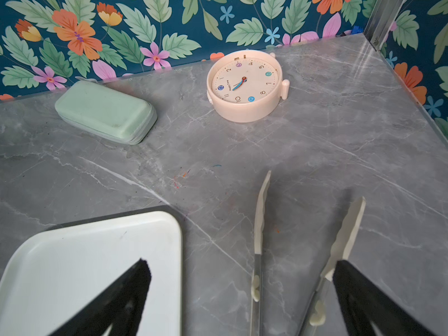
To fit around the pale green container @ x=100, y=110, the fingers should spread 7.6 centimeters.
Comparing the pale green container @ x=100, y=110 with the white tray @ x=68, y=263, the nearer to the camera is the white tray.
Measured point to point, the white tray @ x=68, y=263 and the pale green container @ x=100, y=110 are 20.6 centimeters apart.
